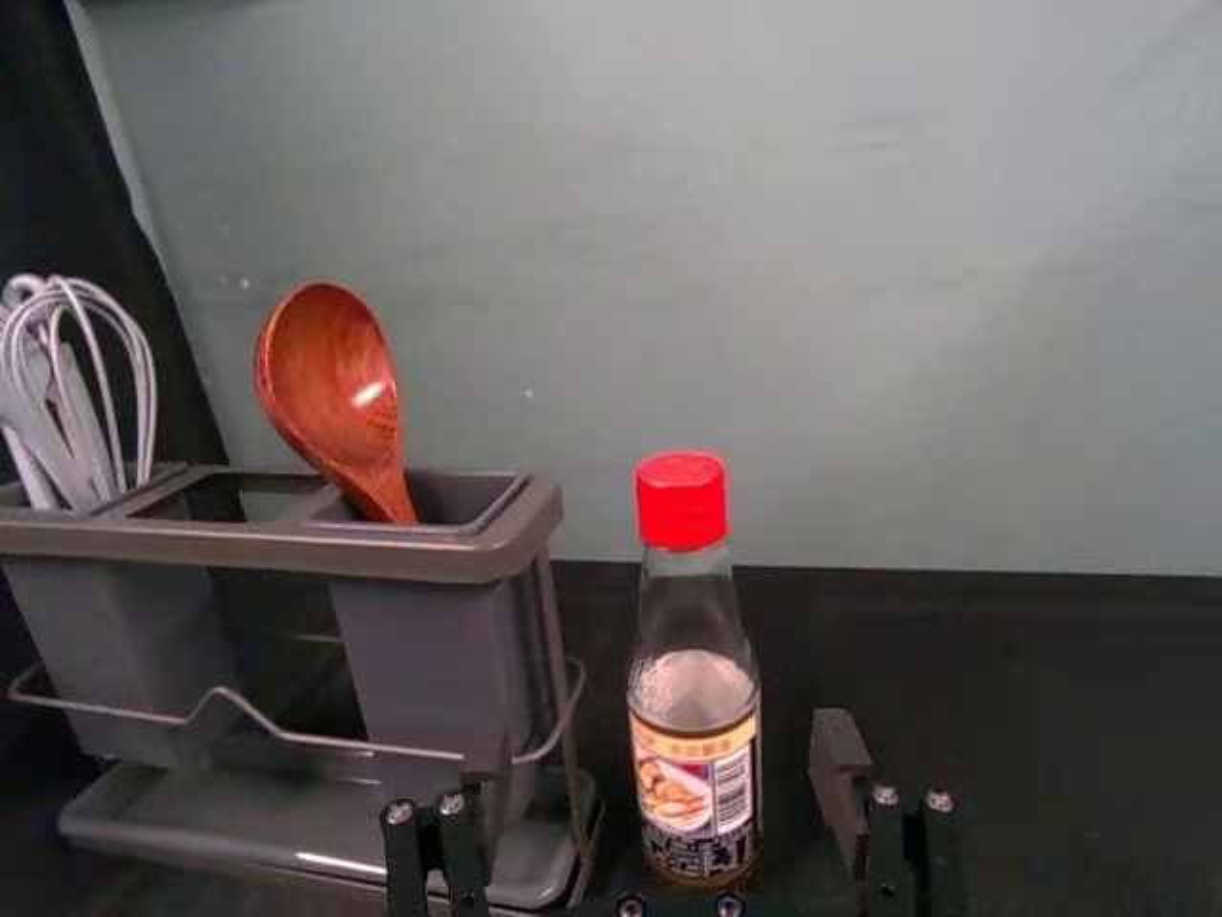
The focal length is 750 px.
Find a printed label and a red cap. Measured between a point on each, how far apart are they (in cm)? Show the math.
Printed label: pixel (695, 776), depth ~ 25.1 cm
Red cap: pixel (684, 503), depth ~ 23.0 cm
Difference in the image plane ~ 9.3 cm
Depth difference = 25.1 - 23.0 = 2.1 cm
Straight-line distance = sqrt(difference in the image plane**2 + depth difference**2) = sqrt(9.3**2 + 2.1**2) = 9.5 cm
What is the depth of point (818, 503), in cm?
80.7
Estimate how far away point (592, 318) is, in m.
0.778
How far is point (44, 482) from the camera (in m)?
0.289
